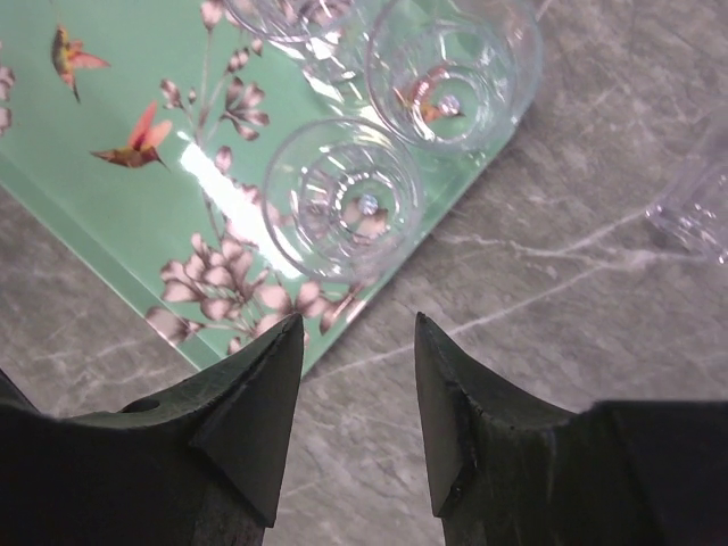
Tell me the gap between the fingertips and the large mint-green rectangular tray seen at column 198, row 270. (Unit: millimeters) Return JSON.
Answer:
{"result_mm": 230}
